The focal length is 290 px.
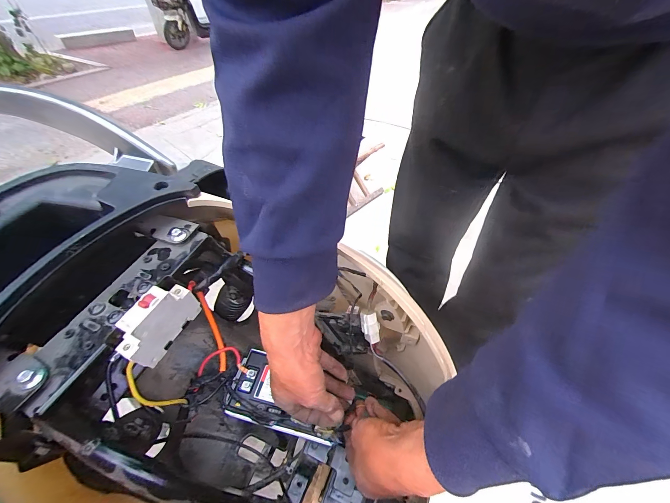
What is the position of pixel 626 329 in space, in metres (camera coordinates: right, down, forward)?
(0.128, 0.034, 0.126)

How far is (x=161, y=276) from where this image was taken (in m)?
0.292

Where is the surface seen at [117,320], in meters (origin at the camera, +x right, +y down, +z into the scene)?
(-0.198, 0.063, 0.260)

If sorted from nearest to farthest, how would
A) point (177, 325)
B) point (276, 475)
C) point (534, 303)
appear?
point (534, 303) < point (177, 325) < point (276, 475)

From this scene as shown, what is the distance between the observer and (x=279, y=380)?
11.30 inches

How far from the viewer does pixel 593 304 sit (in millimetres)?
139

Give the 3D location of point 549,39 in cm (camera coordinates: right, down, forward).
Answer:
(23.6, -23.2, 31.4)

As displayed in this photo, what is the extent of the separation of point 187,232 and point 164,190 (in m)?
0.051

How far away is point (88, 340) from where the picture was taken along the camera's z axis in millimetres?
249

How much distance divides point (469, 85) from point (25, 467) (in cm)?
64.2

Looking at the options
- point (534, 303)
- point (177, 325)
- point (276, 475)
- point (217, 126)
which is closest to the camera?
point (534, 303)

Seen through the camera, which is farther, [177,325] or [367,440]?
[177,325]

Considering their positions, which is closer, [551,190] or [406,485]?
[406,485]

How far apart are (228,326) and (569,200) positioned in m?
0.519

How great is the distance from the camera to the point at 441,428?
8.12 inches

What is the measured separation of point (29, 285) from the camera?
0.235 metres

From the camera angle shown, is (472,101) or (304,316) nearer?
(304,316)

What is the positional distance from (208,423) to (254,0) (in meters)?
0.493

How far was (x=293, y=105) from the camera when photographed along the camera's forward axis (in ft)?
0.601

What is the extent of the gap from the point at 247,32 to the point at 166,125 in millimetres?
2697

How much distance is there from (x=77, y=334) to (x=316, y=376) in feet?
0.724

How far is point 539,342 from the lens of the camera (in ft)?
0.513

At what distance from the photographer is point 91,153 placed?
75.77 inches
